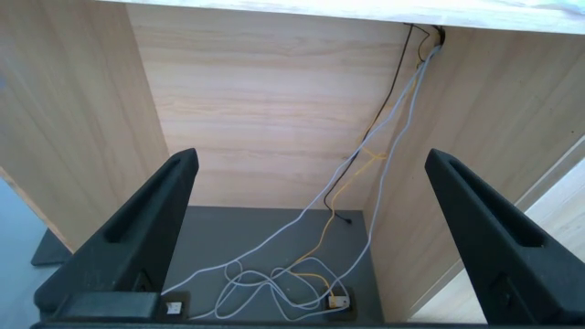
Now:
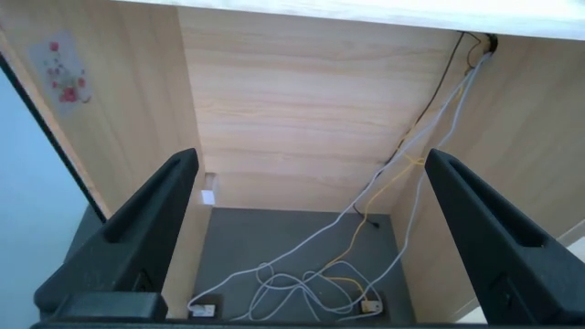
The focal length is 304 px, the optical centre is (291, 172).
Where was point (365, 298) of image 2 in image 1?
[331, 293]
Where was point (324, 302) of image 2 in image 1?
[290, 298]
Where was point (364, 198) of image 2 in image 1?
[330, 194]
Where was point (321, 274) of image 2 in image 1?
[289, 270]
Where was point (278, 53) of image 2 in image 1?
[231, 50]
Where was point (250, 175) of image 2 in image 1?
[219, 173]
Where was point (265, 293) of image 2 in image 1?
[232, 290]
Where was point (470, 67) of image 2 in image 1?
[421, 60]
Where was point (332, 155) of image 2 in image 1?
[297, 152]
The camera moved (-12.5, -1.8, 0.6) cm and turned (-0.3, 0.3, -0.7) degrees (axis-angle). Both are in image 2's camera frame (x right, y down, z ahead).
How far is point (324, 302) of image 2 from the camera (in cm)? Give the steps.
In image 1: (290, 298)
Lens distortion: small
With the camera's turn undone = (290, 298) rotated by (0.3, -0.3, 0.7) degrees = (287, 296)
Disparity in x = 287 - 324 = -37 px
Pixels from centre = 287 - 291 = -4 px
Depth = (focal length * move right - pixels from centre * move ahead) / disparity = (304 * (-12.5) - (-4) * 0.6) / (-37) = (-3800 - (-2.4)) / (-37) = -3797.6 / (-37) = 102.6 cm
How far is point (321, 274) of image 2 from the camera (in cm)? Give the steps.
In image 1: (289, 270)
Lens distortion: small
With the camera's turn undone = (289, 270) rotated by (0.3, -0.3, 0.7) degrees = (286, 268)
Disparity in x = 286 - 321 = -35 px
Pixels from centre = 286 - 291 = -5 px
Depth = (focal length * move right - pixels from centre * move ahead) / disparity = (304 * (-12.5) - (-5) * 0.6) / (-35) = (-3800 - (-3)) / (-35) = -3797 / (-35) = 108.5 cm
